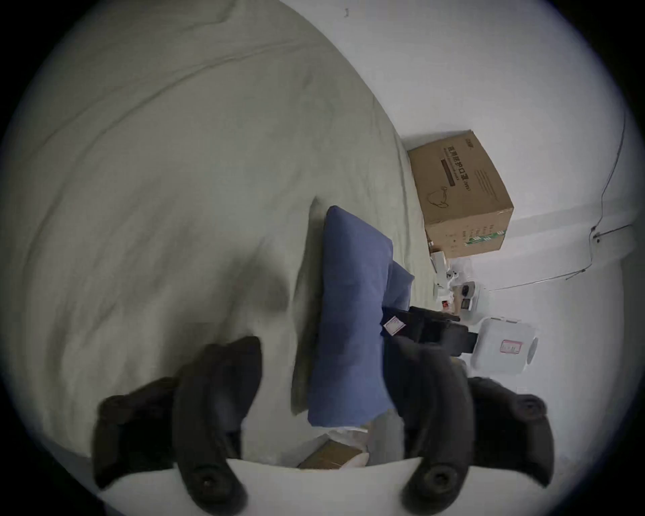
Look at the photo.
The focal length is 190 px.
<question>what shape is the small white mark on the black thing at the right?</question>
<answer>a diamond, like a tilted square</answer>
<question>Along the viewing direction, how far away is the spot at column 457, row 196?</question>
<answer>About 78.2 centimeters.</answer>
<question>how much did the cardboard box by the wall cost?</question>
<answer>can't tell from the photo</answer>
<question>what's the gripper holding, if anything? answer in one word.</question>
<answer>nothing</answer>
